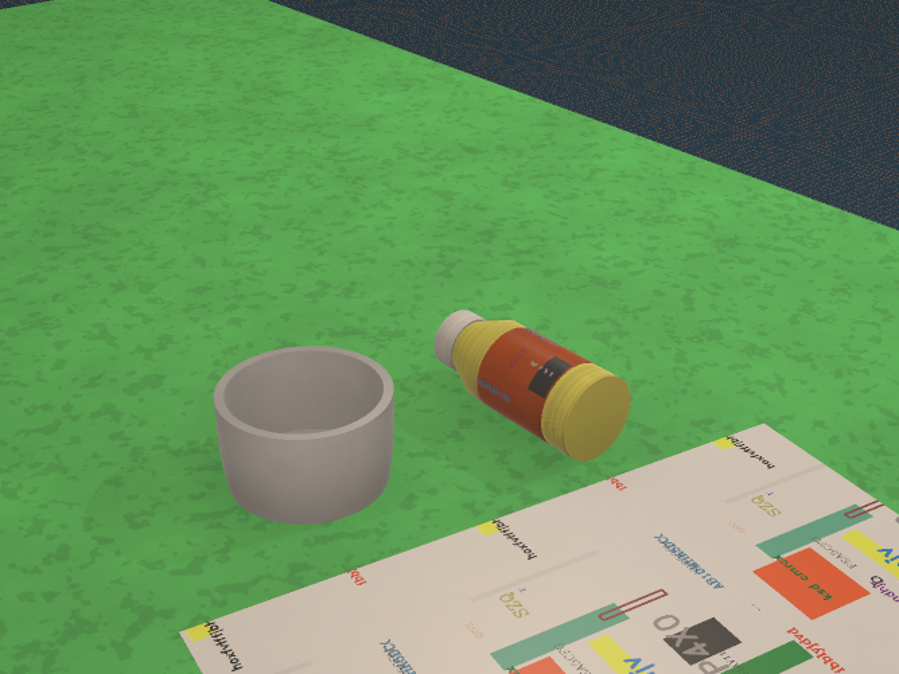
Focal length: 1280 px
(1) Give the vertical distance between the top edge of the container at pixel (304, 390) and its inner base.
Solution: 4 centimetres.
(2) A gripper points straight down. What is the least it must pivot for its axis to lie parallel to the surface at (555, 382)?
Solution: 53 deg.
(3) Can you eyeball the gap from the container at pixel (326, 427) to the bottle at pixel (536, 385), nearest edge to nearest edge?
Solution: 5 centimetres.
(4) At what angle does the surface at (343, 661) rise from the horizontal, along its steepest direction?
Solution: 0 deg.
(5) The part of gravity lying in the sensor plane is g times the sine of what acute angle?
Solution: 61 deg.
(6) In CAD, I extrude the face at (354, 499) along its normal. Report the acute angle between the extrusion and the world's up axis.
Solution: 83 deg.
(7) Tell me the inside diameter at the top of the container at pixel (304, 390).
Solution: 7 centimetres.
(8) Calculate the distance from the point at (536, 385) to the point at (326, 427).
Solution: 10 centimetres.
